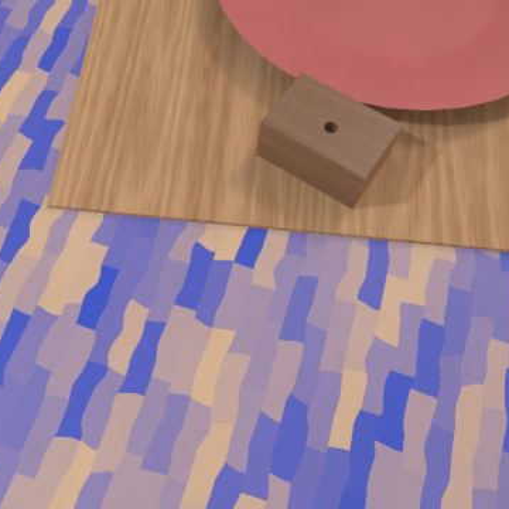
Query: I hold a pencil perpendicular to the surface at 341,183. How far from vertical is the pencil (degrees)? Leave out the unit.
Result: 90
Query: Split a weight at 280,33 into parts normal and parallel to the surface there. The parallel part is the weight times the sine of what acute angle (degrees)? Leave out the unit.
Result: 15
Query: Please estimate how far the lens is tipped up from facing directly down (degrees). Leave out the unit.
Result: 27
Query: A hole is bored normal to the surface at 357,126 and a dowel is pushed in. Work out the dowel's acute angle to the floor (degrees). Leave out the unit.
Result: 90
